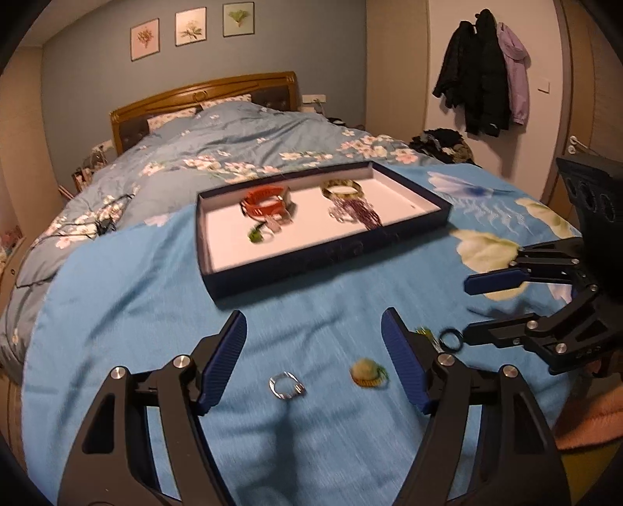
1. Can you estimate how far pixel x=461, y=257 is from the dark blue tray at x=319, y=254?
Looks like 16.5 centimetres.
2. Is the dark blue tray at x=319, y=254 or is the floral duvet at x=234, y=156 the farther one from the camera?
Looks like the floral duvet.
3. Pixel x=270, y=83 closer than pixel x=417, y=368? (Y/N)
N
